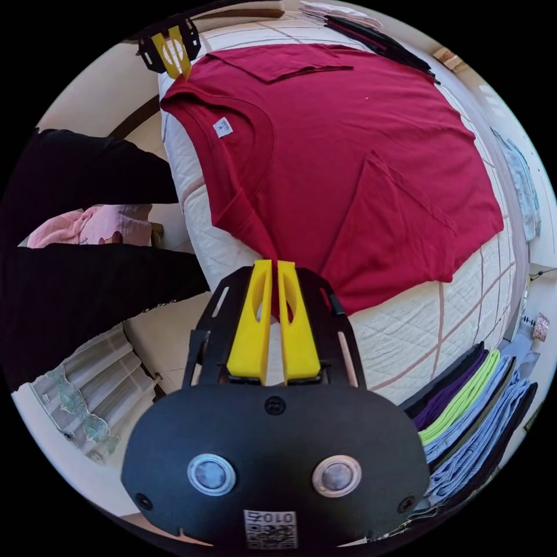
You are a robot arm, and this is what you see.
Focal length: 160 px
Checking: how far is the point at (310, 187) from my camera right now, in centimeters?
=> Depth: 16.3 cm.
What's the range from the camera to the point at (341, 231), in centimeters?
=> 17.1 cm from the camera.
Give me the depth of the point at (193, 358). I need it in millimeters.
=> Approximately 64 mm.
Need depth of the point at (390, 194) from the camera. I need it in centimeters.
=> Maybe 16.0 cm.
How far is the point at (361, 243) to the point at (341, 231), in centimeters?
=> Roughly 2.9 cm.
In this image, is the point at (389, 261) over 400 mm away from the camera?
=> no
